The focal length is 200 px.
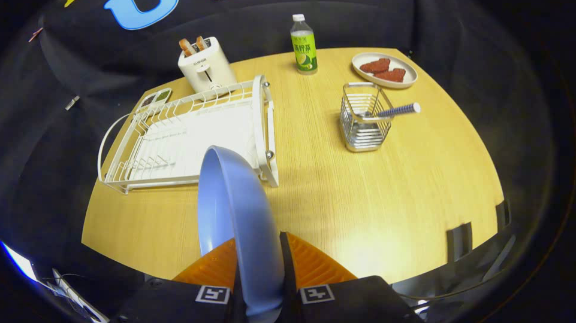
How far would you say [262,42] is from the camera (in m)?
0.63

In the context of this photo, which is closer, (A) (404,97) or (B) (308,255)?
(B) (308,255)

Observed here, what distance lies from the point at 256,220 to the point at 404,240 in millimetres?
278

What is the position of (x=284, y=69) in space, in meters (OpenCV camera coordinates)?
(-0.005, -0.329, 0.547)

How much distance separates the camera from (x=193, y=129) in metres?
0.44

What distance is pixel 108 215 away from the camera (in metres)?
0.34

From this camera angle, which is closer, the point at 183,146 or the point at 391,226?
the point at 391,226

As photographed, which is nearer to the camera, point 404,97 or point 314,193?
point 314,193

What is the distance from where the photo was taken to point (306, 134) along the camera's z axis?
0.40m

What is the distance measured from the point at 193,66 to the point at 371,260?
1.920 feet

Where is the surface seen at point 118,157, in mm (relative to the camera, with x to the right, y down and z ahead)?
(-421, -10, 358)

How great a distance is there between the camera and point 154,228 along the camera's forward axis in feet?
1.04

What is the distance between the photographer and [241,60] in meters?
0.68

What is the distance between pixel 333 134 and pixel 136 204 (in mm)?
481

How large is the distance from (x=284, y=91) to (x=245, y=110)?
4.95 inches

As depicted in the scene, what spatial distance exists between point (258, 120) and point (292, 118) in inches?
6.56

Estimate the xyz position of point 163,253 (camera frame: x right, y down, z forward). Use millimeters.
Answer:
(-234, 210, 284)

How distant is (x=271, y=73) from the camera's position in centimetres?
54.1

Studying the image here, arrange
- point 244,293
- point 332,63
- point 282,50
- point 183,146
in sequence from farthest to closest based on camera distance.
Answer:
point 282,50
point 332,63
point 183,146
point 244,293

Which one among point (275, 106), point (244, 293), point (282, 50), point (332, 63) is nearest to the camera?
point (244, 293)

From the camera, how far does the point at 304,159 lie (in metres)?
0.36

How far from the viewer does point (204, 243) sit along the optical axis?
8.11 inches

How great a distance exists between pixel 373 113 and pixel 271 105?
23.6cm
